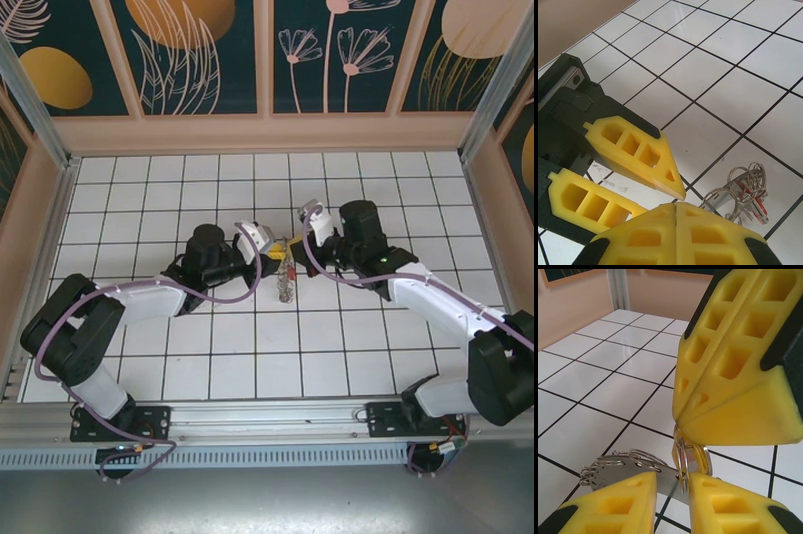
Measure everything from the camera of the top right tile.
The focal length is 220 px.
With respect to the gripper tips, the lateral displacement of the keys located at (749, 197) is 0.08 m to the right.
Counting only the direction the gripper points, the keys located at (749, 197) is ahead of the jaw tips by 0.11 m.
